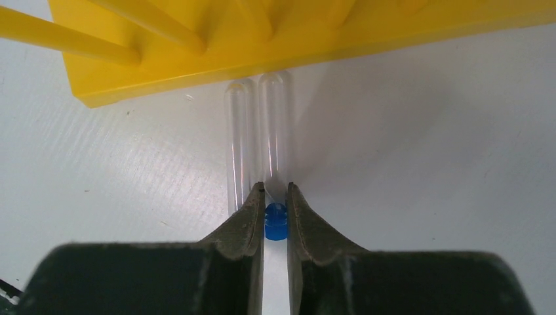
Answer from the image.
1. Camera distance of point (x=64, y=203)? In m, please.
About 0.162 metres.
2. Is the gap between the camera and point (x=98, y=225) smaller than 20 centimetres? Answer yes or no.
yes
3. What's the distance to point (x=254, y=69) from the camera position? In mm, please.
I'd say 134 millimetres.
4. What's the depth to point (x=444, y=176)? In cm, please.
14.3 centimetres.
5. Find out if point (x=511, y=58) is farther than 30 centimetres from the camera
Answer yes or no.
no
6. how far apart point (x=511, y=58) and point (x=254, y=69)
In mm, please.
My estimate is 122 millimetres.
